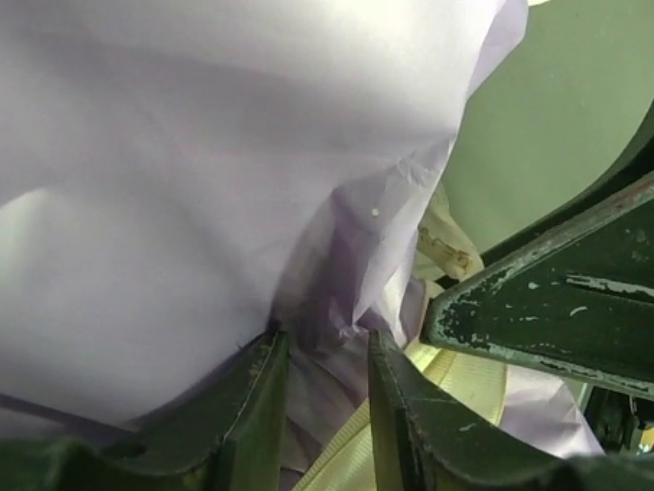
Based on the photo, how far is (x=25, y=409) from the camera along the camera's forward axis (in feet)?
0.38

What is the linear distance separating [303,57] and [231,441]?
8.3cm

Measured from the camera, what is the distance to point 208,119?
0.12 metres

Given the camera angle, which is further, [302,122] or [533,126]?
[533,126]

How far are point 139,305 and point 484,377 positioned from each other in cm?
9.6

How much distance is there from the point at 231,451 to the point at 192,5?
3.37 inches

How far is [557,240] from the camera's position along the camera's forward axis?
140 millimetres

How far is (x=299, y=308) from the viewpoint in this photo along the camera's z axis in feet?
0.49

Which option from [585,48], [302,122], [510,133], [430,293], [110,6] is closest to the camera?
[110,6]

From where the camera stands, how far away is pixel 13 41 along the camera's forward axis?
0.10 m

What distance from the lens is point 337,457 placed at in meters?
0.14

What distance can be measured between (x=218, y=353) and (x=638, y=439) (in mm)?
360

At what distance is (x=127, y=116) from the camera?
0.376 ft

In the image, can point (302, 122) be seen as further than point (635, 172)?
No

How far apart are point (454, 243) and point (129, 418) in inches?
4.04

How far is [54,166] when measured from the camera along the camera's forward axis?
10.9 cm

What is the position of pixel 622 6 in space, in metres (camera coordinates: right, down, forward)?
(0.190, -0.153, 0.369)

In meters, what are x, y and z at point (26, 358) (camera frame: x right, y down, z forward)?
(-0.060, 0.023, 0.111)

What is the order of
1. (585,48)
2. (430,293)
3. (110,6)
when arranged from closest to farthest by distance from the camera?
(110,6)
(430,293)
(585,48)

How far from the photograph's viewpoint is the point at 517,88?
0.29 m

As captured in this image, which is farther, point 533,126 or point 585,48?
point 585,48

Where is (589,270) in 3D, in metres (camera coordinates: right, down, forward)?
(0.065, 0.006, 0.140)

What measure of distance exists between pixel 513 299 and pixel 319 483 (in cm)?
6.7
